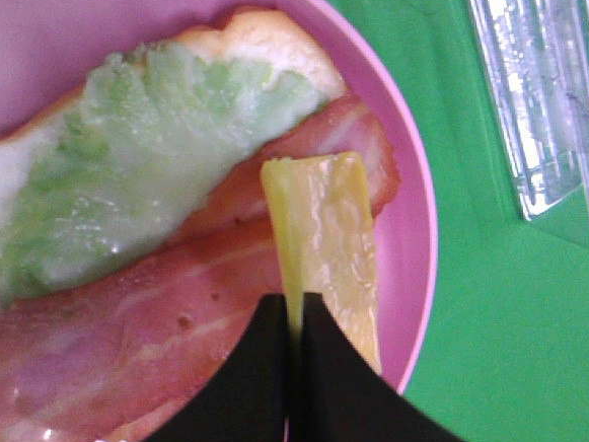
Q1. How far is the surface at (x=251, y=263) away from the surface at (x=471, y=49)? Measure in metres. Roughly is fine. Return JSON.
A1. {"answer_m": 0.15}

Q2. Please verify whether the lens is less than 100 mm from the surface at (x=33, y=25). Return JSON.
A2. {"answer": false}

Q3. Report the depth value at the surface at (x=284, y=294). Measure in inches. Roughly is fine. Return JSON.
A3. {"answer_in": 5}

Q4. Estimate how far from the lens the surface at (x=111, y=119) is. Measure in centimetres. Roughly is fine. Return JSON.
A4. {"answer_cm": 14}

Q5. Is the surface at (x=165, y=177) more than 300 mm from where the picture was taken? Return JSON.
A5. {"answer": false}

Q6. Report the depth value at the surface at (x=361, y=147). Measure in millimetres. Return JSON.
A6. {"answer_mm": 170}

